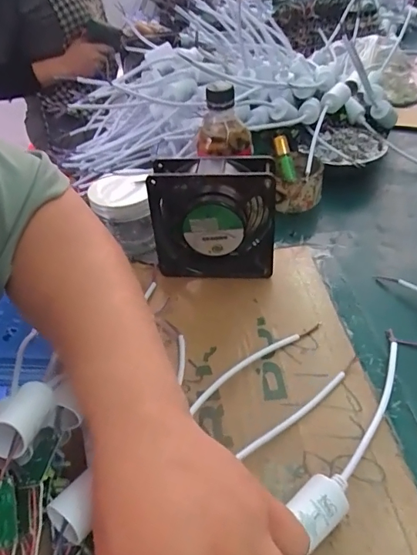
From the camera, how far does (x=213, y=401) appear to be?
1.197 ft

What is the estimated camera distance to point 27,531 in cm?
26.9

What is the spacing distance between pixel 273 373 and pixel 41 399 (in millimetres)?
185

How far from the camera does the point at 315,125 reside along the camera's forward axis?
60.9 cm

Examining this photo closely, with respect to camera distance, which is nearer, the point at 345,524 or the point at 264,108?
the point at 345,524

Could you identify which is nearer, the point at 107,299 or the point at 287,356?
the point at 107,299

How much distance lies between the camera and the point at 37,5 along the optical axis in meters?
0.978

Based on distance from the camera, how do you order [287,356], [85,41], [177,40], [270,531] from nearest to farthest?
[270,531]
[287,356]
[177,40]
[85,41]

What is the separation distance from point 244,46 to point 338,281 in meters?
0.421

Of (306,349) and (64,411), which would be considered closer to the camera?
(64,411)

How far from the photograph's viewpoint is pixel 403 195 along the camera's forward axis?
1.937 ft

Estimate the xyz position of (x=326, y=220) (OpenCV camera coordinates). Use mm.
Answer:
(149, -72, 569)

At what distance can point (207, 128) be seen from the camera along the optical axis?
490mm

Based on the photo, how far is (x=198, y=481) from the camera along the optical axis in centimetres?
22.6

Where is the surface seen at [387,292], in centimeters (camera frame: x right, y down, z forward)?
(18.1, 1.5, 45.6)

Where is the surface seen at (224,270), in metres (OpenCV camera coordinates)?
(0.017, -0.008, 0.483)

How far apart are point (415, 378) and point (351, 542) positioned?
0.143 metres

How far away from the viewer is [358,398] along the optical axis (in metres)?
0.356

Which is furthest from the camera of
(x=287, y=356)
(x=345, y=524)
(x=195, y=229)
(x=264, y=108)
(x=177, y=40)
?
(x=177, y=40)

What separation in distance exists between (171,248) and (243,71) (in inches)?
11.71

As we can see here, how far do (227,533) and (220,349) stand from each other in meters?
0.238

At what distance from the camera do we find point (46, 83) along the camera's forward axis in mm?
1084

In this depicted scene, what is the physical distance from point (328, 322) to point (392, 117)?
15.59 inches
